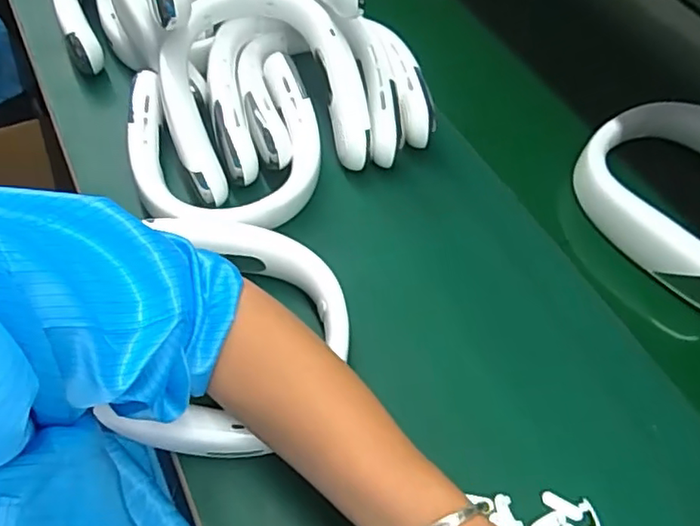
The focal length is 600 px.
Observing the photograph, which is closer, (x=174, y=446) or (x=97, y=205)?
(x=97, y=205)

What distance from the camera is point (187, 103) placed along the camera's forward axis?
0.574 meters

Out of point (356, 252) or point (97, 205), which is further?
point (356, 252)

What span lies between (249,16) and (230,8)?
3.3 cm

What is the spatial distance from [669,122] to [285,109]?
40.0cm

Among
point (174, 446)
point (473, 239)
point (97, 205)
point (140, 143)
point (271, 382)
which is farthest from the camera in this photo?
point (473, 239)

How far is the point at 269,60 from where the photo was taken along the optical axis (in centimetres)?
62.4

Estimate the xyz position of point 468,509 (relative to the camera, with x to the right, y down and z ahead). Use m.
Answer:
(0.059, 0.126, 0.320)

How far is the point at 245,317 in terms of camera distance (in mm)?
374

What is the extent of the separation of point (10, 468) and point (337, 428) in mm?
172

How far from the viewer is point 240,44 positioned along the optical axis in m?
0.643

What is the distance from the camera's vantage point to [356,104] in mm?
595

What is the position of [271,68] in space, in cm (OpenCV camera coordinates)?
(-8.5, -20.6, 62.3)

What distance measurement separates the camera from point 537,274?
0.606m

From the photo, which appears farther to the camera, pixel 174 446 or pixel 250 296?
pixel 174 446

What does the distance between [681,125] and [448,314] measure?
0.312 meters

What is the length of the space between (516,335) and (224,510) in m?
0.332

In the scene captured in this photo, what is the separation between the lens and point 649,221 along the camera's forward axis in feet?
1.874

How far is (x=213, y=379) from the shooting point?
37.6 cm

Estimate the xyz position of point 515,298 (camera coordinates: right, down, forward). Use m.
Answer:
(0.159, 0.034, 0.614)

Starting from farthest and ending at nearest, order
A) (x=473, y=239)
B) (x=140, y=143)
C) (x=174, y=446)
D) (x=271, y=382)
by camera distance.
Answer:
1. (x=473, y=239)
2. (x=140, y=143)
3. (x=174, y=446)
4. (x=271, y=382)

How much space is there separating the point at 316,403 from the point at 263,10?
1.401 feet

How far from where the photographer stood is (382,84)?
0.606 meters
